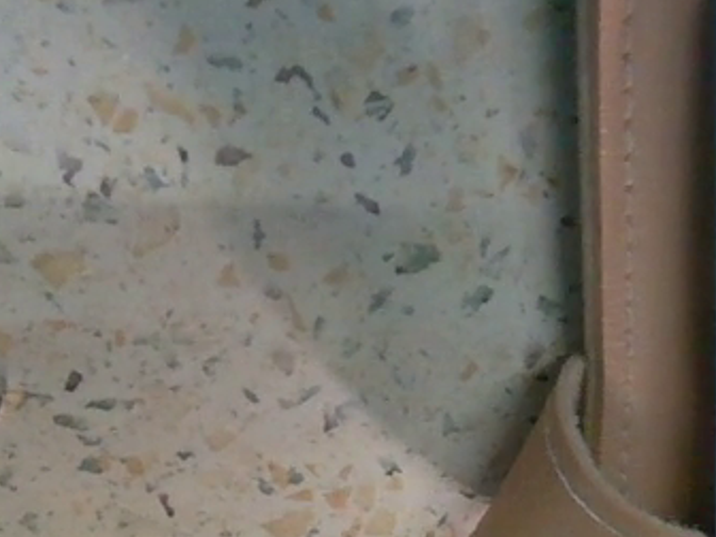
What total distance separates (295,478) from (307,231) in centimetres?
2.8

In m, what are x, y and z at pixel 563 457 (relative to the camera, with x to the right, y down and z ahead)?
(0.021, 0.020, 0.086)

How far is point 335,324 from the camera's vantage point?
8.3cm

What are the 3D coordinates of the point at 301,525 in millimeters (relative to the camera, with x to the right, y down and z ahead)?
(-6, 29, 90)

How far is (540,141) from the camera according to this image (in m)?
0.081

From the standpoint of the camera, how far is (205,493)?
8.6 centimetres

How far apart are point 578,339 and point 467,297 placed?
0.014 m

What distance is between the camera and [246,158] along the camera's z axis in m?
0.075

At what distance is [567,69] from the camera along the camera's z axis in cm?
7.9

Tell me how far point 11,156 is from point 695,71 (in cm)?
6.0

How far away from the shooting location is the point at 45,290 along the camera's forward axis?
75mm

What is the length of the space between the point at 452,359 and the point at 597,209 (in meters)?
0.021

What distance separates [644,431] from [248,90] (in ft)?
0.175

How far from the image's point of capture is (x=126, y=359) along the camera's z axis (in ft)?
0.259

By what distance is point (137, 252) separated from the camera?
7.6 centimetres

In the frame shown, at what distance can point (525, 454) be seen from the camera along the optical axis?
0.090 m

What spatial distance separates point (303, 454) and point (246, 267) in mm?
22

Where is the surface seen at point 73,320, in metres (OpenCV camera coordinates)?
(-0.027, 0.005, 0.076)
